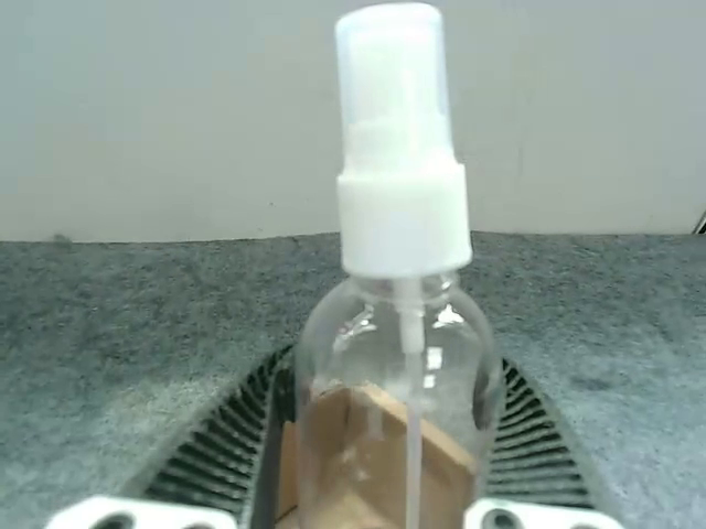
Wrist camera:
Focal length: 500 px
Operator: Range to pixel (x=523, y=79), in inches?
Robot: Approx. 11.1 in.
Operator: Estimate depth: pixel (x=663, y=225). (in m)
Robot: Approx. 0.360 m.
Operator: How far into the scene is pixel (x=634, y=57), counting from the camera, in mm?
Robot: Approx. 286 mm.
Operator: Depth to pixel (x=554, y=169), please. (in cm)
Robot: Approx. 32.0 cm.
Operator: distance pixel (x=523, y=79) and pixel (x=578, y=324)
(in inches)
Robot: Approx. 5.5 in.
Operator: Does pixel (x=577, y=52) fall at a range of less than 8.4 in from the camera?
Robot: Nope.
